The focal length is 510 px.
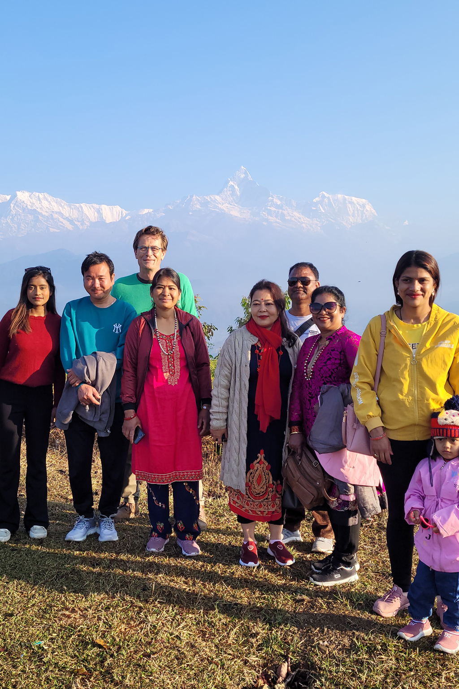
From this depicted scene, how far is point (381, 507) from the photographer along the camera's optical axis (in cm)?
361

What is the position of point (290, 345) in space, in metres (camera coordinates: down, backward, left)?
(0.01, -3.86, -0.46)

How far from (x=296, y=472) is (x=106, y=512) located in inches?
71.2

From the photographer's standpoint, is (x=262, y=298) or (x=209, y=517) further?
(x=209, y=517)

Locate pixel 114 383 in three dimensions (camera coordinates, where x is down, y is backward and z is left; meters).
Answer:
(0.32, -4.16, 0.94)

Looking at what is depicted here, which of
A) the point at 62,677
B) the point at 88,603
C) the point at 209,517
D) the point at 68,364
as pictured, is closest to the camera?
the point at 62,677

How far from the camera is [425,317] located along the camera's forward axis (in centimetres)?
310

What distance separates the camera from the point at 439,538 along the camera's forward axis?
113 inches

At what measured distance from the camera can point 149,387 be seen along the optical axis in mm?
3980

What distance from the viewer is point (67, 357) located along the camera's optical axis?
13.6ft

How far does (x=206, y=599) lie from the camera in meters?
3.48

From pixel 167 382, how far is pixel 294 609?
1.83m

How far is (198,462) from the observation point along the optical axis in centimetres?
407

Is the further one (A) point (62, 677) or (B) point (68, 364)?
(B) point (68, 364)

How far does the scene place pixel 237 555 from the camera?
162 inches

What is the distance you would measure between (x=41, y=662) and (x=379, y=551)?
8.95 ft

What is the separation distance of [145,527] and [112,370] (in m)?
1.60

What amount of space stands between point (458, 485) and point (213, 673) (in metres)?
1.70

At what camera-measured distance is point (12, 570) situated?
383 centimetres

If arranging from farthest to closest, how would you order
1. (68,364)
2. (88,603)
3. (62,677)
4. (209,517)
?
(209,517)
(68,364)
(88,603)
(62,677)

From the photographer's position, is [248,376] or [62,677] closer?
[62,677]

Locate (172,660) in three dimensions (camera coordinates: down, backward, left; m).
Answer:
(1.79, -2.88, 0.32)

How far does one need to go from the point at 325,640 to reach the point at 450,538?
98 centimetres
